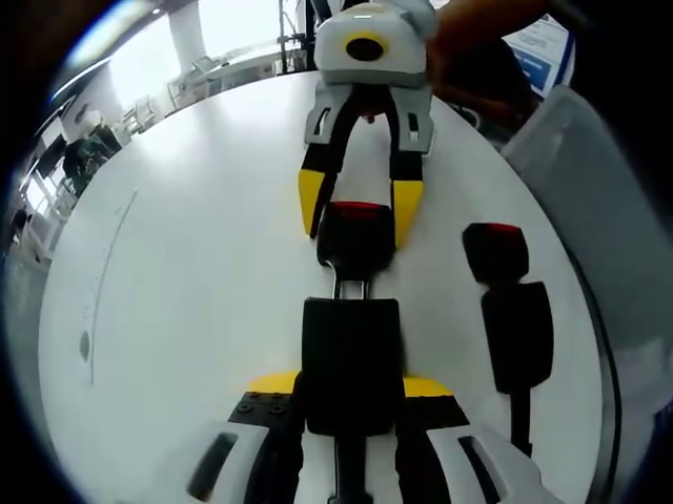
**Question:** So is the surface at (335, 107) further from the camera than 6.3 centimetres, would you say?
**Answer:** Yes

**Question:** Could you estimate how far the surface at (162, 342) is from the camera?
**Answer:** 12.9 centimetres

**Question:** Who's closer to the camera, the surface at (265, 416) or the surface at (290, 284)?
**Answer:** The surface at (265, 416)

